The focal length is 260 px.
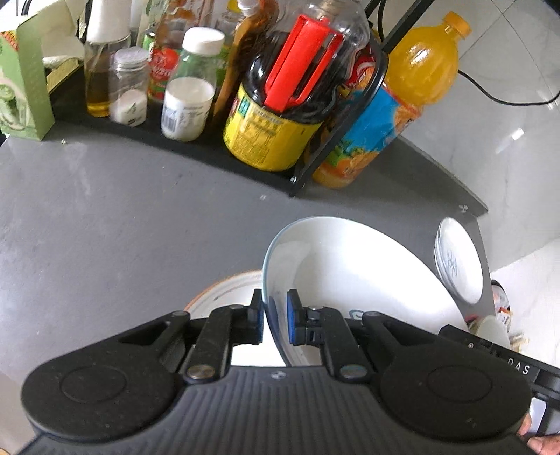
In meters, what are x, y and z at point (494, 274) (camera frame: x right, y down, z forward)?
(1.029, 0.191, 0.900)

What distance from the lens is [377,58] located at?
182mm

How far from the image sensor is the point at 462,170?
485 millimetres

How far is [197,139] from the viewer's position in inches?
11.57

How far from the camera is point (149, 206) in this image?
0.809 ft

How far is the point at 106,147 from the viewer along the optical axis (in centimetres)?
25.0

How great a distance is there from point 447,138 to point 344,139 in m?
0.318

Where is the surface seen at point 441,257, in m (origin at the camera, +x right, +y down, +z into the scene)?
(0.287, 0.042, 0.387)

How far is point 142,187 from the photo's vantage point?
0.824 ft

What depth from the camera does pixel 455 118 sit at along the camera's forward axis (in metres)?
0.378

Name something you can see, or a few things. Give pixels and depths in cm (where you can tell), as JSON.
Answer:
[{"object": "logo plate", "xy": [459, 266], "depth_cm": 42.9}, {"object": "black wire rack", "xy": [210, 147]}, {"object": "orange-rimmed plate", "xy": [228, 294], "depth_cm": 21.6}, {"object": "white deep plate", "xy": [350, 273], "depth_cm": 21.1}, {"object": "grey counter", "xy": [105, 227], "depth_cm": 21.8}]

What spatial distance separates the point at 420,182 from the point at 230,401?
57.4 cm

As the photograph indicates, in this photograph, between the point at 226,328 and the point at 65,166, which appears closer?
the point at 226,328

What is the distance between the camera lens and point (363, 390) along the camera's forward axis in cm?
5.1

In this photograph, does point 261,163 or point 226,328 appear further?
point 261,163

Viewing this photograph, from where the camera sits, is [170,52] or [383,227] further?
[383,227]

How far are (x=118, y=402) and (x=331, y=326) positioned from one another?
0.236ft

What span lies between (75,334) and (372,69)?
0.393 m
